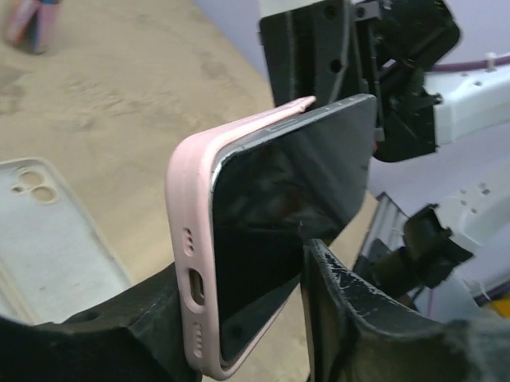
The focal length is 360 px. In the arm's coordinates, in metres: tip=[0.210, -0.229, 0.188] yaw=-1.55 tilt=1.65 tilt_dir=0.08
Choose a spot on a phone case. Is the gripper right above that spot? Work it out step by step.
Phone case: at (32, 225)
Going straight down, the gripper lands at: (110, 380)
Gap right in the picture ≈ -0.096 m
Gap up in the picture ≈ 0.092 m
Picture right, in the arm's axes = (cos(yaw), sin(yaw)) = (cos(-1.55), sin(-1.55)) = (0.021, -1.000)
Picture up, in the arm's axes = (-sin(yaw), cos(yaw)) = (1.000, 0.021)
Move = gap right * picture right + gap up * picture up = -0.096 * (0.021, -1.000) + 0.092 * (1.000, 0.021) = (0.090, 0.098) m
New position = tip + move = (0.210, -0.229) + (0.090, 0.098) = (0.300, -0.131) m
Length of the move = sqrt(0.090^2 + 0.098^2) = 0.133 m
Lined up (within 0.02 m)? 0.133 >= 0.02, so no
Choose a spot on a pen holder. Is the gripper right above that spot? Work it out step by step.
Pen holder: at (32, 17)
Going straight down, the gripper lands at: (110, 380)
Gap right in the picture ≈ -0.198 m
Gap up in the picture ≈ 0.283 m
Picture right, in the arm's axes = (cos(yaw), sin(yaw)) = (cos(-1.55), sin(-1.55)) = (0.021, -1.000)
Picture up, in the arm's axes = (-sin(yaw), cos(yaw)) = (1.000, 0.021)
Move = gap right * picture right + gap up * picture up = -0.198 * (0.021, -1.000) + 0.283 * (1.000, 0.021) = (0.279, 0.204) m
New position = tip + move = (0.210, -0.229) + (0.279, 0.204) = (0.489, -0.025) m
Length of the move = sqrt(0.279^2 + 0.204^2) = 0.346 m
Lined up (within 0.02 m)? 0.346 >= 0.02, so no
